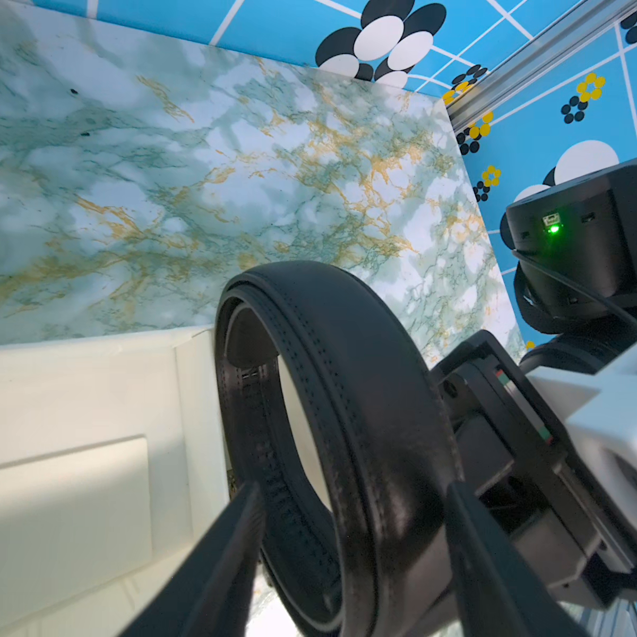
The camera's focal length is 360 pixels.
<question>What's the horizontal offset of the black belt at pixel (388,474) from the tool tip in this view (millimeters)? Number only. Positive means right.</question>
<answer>11</answer>
